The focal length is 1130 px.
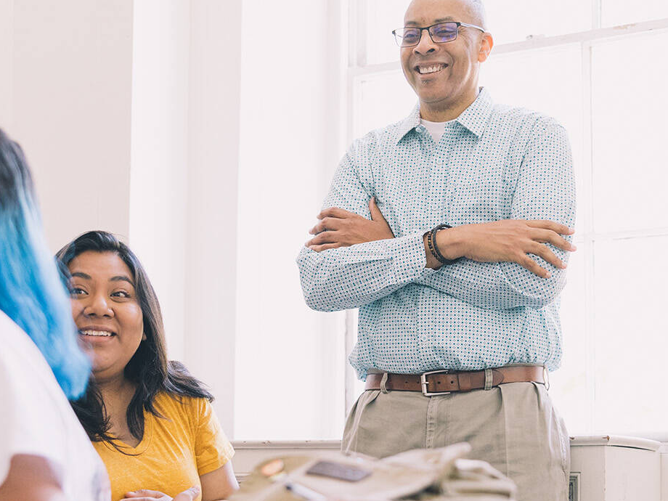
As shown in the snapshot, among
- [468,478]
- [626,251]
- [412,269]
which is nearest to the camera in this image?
[468,478]

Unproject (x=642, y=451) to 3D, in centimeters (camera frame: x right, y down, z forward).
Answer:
(74, 48, 274)

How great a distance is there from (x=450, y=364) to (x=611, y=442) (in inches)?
17.1

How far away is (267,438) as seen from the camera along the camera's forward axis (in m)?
3.52

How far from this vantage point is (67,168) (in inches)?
145

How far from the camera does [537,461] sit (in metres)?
2.38

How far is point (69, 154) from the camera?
368cm

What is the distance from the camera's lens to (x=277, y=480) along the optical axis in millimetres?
1159

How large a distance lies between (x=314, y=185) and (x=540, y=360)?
5.30 feet

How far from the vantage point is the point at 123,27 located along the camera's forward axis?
3.64m

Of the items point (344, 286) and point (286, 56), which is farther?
point (286, 56)

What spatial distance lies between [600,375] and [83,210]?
169cm

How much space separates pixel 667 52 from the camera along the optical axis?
134 inches

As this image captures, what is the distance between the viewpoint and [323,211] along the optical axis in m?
2.68

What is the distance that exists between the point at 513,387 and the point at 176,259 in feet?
5.28

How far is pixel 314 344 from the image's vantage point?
387 cm

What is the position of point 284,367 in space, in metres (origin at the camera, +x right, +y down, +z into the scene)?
(-0.16, 0.39, 3.74)

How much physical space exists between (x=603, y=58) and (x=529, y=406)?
1.50m

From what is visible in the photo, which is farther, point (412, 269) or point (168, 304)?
point (168, 304)

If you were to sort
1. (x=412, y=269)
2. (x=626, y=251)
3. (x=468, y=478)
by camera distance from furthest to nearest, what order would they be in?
1. (x=626, y=251)
2. (x=412, y=269)
3. (x=468, y=478)

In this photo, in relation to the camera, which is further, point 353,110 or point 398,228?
point 353,110

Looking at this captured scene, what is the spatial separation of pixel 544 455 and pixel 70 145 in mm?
1990

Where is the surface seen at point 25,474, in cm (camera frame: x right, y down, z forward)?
(-28, 21, 104)
